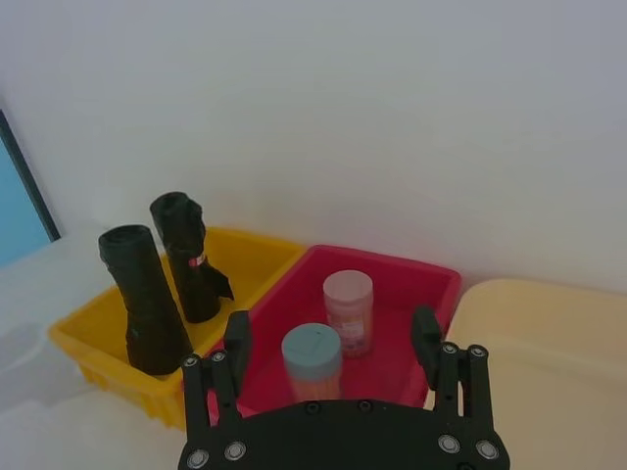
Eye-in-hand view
> camera to the spot at pixel (303, 452) distance pls
9.8cm
> camera to the spot at pixel (121, 420) distance pls
36.9cm
> camera to the spot at pixel (353, 272) distance pls
40.2cm
> camera to the spot at pixel (378, 98) distance pls
37.5cm
> camera to the spot at pixel (548, 212) distance pls
34.8cm
> camera to the spot at pixel (458, 28) distance pls
31.6cm
> Guess how far the spot at pixel (533, 176) is from the lens.
34.0cm
